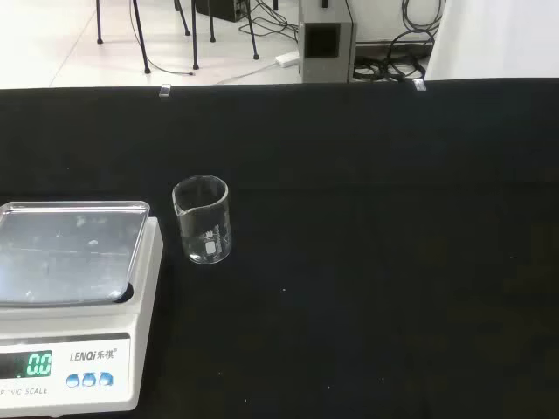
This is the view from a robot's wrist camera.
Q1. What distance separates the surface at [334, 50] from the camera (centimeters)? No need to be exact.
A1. Approx. 206 cm

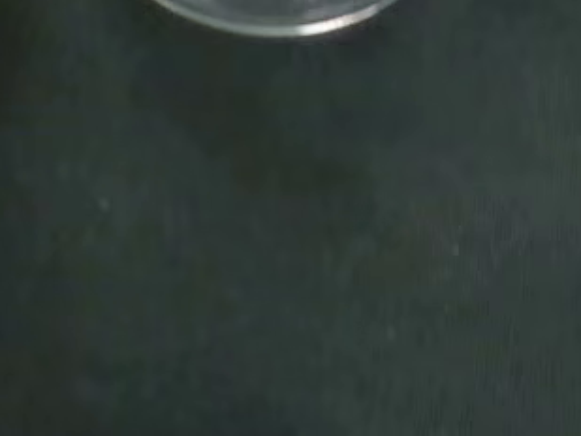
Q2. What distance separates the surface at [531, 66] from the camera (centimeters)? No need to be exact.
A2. Approx. 19 cm

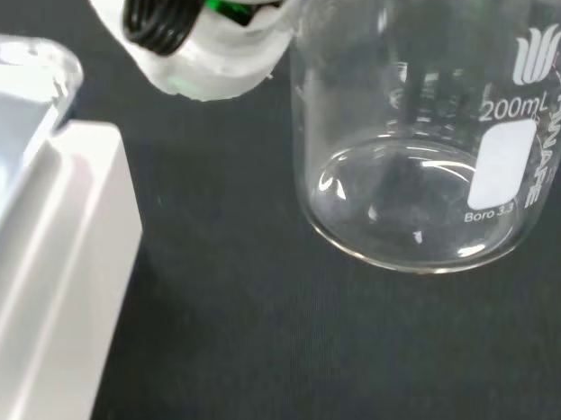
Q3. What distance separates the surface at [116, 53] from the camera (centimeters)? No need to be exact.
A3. Approx. 30 cm

